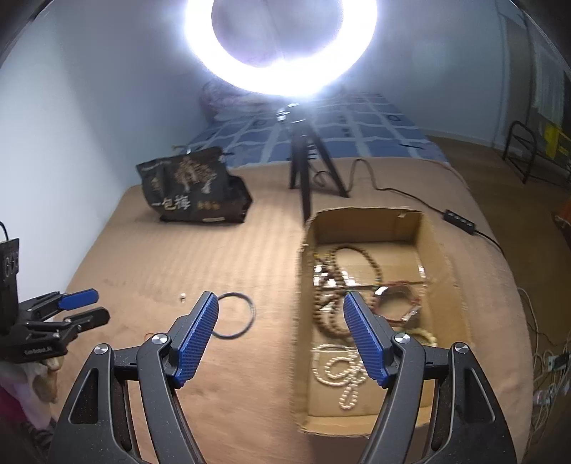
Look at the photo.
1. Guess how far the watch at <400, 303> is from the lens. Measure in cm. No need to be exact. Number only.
23
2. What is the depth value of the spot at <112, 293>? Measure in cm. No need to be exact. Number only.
33
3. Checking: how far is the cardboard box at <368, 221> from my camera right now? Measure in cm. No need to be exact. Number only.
29
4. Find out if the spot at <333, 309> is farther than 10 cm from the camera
Yes.
